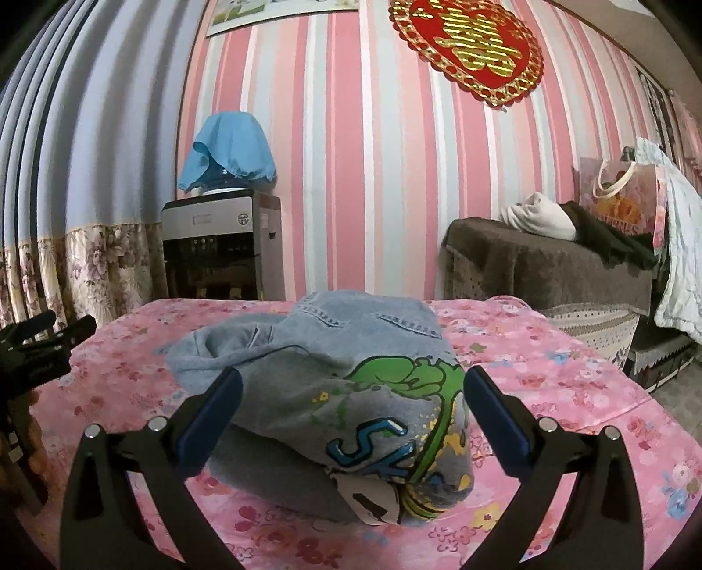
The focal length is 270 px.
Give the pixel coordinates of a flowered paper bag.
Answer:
(619, 197)

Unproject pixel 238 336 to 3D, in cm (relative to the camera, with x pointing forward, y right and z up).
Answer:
(18.7, -8.5, -3.6)

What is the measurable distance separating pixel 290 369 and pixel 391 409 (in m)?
0.065

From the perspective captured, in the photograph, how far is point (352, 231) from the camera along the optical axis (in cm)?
102.5

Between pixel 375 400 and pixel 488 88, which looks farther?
pixel 488 88

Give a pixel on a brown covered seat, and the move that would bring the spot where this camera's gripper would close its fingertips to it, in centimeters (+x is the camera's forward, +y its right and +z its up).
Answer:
(548, 262), offset (41.4, 48.9, 10.0)

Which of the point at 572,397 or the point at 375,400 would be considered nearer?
the point at 375,400

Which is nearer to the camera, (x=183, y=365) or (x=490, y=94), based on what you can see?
(x=183, y=365)

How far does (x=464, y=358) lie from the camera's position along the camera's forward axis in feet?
1.127

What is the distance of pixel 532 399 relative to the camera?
0.225m

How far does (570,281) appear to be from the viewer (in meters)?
0.543

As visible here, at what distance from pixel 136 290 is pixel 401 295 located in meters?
1.002

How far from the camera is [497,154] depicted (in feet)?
2.989

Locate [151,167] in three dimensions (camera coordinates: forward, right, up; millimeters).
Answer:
(805, -832, 502)

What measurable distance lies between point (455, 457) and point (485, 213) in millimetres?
1073

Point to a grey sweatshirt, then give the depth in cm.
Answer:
(285,386), 14.2 cm

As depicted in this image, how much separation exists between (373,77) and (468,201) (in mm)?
647

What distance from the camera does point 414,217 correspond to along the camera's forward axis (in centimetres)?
100.0

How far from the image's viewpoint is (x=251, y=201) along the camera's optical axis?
2.283 feet

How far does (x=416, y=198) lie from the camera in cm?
98.1
